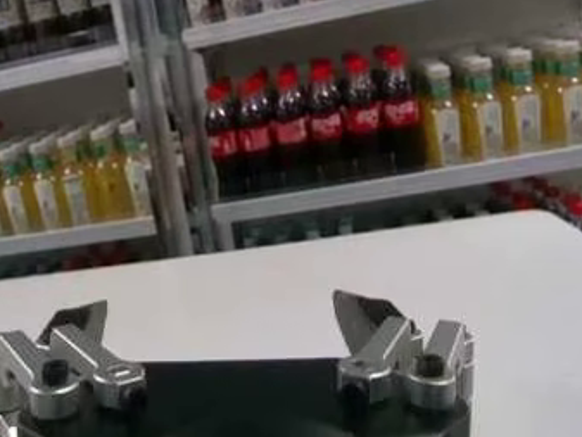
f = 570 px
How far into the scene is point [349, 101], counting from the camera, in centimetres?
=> Around 113.0 centimetres.
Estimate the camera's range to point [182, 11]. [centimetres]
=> Around 110.3 centimetres.
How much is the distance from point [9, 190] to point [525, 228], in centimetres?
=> Around 103.9 centimetres.
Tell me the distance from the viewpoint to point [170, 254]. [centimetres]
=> Around 108.9 centimetres.
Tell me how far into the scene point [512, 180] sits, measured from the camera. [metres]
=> Around 1.309 metres.
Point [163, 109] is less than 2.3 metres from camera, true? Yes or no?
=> Yes.
